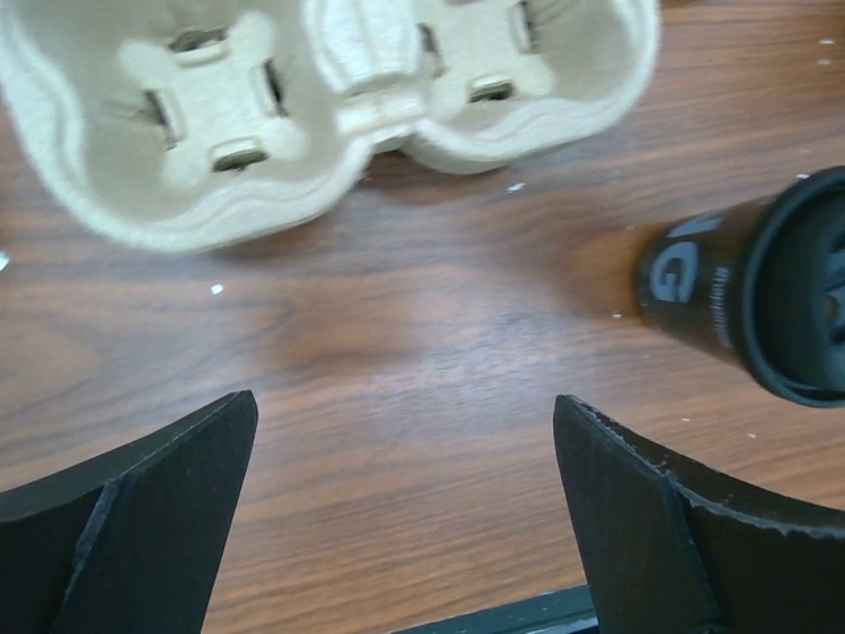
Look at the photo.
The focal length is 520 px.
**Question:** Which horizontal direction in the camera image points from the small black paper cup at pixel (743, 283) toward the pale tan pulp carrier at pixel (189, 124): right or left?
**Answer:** left

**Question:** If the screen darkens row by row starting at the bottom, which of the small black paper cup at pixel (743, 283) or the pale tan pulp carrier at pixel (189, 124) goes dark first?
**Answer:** the small black paper cup

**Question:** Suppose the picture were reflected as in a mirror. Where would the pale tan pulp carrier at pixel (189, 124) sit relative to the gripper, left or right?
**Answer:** right

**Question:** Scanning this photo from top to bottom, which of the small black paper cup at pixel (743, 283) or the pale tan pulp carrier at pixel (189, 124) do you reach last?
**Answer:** the small black paper cup

